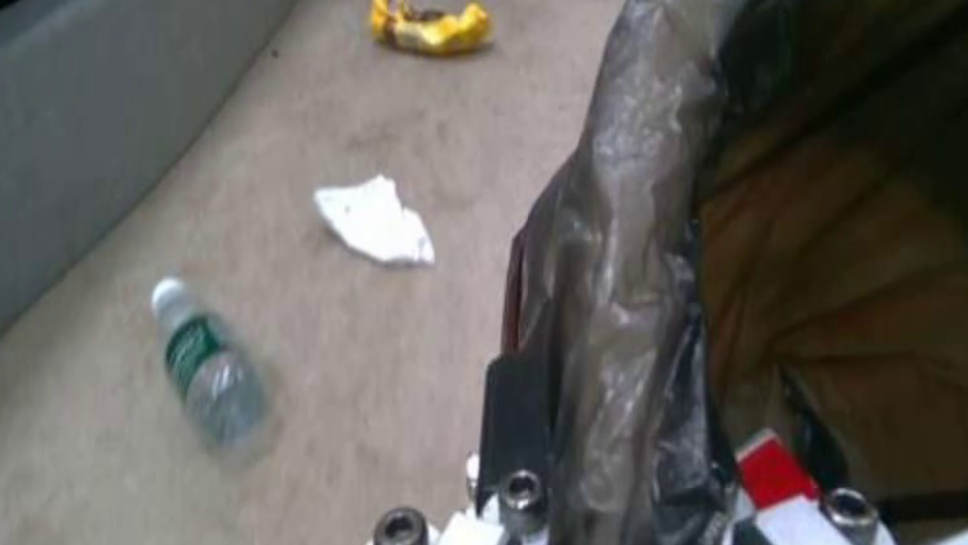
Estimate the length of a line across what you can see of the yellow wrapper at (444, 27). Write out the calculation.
Actual size ~ 17.8 cm
Edges: (370, 14), (490, 36)
Size in the image = sqrt((490 - 370)**2 + (36 - 14)**2) = 122 px
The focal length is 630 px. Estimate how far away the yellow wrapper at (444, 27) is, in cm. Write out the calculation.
Distance = focal length * actual size / size in the image = 630 * 17.8 / 122 = 91.9 cm
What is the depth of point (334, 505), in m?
0.470
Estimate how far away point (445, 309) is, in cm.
60.5
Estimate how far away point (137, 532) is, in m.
0.438
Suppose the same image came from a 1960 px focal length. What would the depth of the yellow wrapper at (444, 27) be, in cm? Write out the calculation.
Distance = focal length * actual size / size in the image = 1960 * 17.8 / 122 = 286.0 cm
